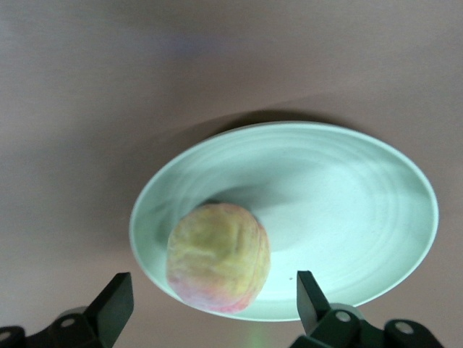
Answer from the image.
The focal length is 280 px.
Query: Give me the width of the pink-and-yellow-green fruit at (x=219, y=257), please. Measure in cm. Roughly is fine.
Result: It's about 8 cm across.
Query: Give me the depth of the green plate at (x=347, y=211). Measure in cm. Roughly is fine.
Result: Looks like 22 cm.
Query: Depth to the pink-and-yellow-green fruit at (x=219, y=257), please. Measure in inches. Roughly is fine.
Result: The camera is 7 in from the pink-and-yellow-green fruit at (x=219, y=257).
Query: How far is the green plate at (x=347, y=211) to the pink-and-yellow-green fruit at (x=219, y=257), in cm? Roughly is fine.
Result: Roughly 11 cm.
